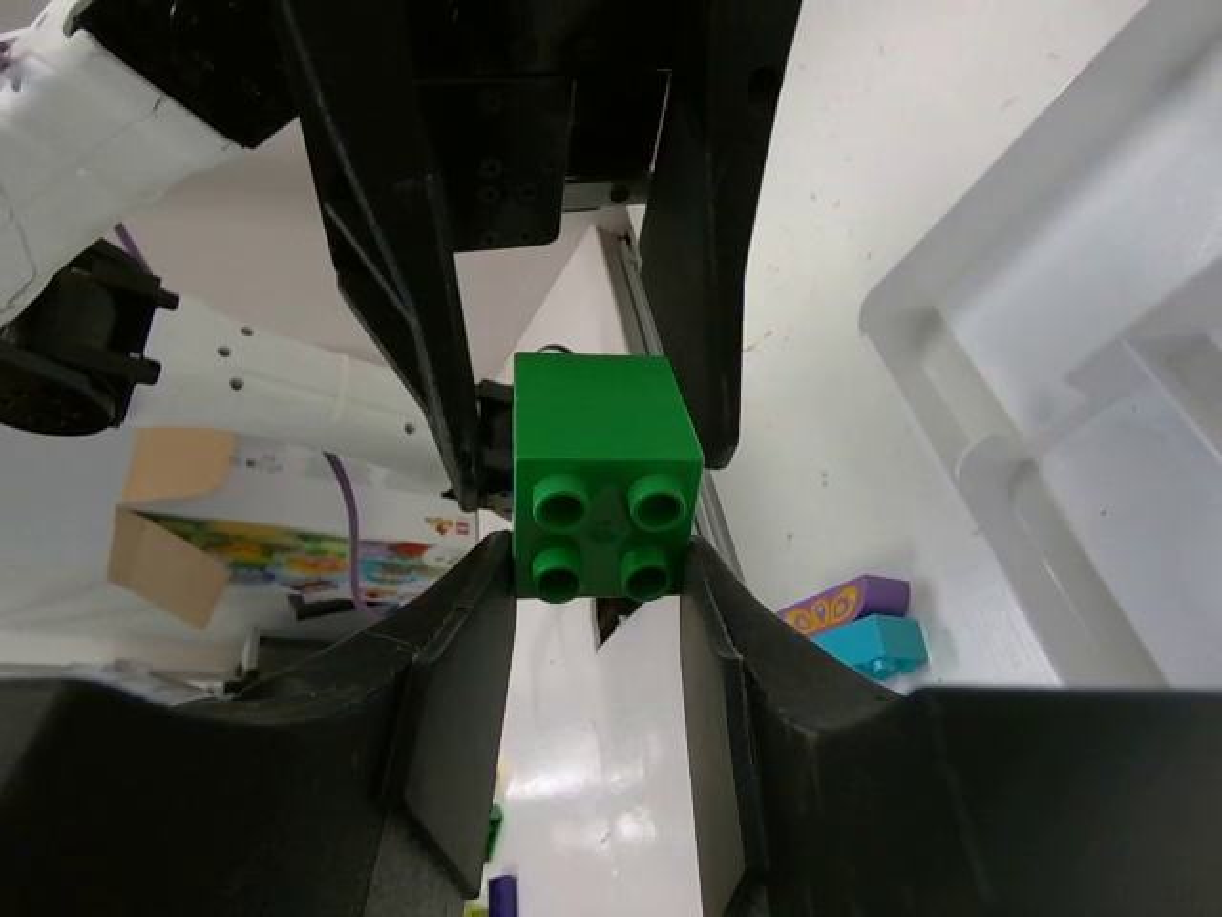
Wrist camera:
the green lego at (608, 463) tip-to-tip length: 4.7 centimetres
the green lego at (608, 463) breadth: 3.0 centimetres
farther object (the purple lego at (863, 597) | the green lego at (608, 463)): the purple lego
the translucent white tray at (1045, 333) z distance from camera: 32.9 centimetres
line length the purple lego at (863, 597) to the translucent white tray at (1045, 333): 14.2 centimetres
